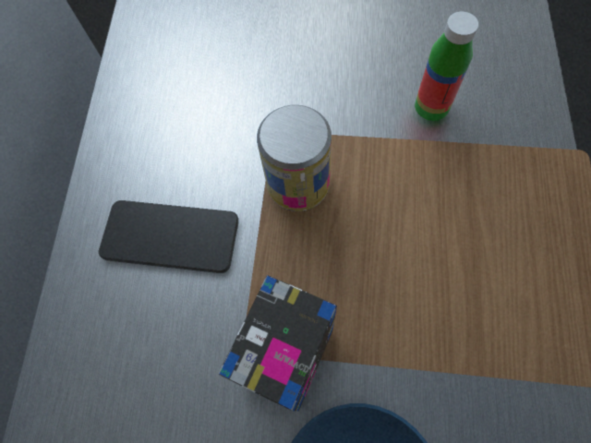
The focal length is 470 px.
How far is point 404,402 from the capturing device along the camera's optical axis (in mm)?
463

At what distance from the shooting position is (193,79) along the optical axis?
2.052 ft

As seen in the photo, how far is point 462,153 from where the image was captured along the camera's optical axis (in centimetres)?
56.4

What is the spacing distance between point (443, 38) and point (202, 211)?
1.053ft

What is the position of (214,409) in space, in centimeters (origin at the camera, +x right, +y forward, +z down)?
(-8.1, 46.9, 18.8)

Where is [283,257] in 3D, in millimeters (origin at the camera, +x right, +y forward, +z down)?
(-14, 526, 40)

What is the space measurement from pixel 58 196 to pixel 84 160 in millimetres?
218

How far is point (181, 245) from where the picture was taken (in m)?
0.53

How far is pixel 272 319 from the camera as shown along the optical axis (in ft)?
1.21

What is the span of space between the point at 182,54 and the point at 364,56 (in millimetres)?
248

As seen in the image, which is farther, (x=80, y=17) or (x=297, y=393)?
(x=80, y=17)

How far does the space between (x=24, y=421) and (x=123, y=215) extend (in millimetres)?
233

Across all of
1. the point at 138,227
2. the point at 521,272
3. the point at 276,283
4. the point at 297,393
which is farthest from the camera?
the point at 138,227

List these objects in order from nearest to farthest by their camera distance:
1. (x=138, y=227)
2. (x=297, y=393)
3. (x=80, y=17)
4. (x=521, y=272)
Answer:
1. (x=297, y=393)
2. (x=521, y=272)
3. (x=138, y=227)
4. (x=80, y=17)

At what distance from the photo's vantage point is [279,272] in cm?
51.9

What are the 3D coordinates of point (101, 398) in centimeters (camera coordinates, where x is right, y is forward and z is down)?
(-19.8, 47.8, 18.0)

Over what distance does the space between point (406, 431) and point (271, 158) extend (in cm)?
28.0

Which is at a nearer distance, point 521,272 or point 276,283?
point 276,283

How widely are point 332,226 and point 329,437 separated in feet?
0.72

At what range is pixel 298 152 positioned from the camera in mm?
449

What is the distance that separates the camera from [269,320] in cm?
37.0

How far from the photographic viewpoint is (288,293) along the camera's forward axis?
1.237ft
